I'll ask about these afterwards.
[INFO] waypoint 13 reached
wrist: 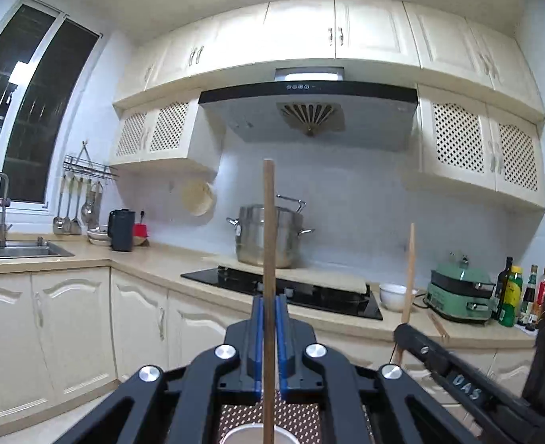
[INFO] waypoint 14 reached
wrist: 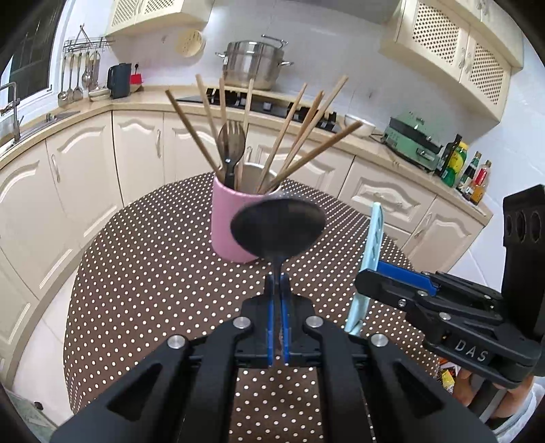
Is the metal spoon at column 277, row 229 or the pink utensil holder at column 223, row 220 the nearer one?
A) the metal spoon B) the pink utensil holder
A) the metal spoon
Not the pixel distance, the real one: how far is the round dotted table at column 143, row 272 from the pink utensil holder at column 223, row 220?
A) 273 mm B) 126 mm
B) 126 mm
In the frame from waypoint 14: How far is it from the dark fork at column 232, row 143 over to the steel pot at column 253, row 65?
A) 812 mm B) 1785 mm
A) 812 mm
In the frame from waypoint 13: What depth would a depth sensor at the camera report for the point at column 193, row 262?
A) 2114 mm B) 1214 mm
B) 1214 mm
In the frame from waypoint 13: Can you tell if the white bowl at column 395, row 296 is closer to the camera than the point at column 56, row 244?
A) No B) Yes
B) Yes
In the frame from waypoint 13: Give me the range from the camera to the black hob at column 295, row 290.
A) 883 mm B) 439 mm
A) 883 mm
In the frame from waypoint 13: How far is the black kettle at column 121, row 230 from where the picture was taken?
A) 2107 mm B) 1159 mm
B) 1159 mm
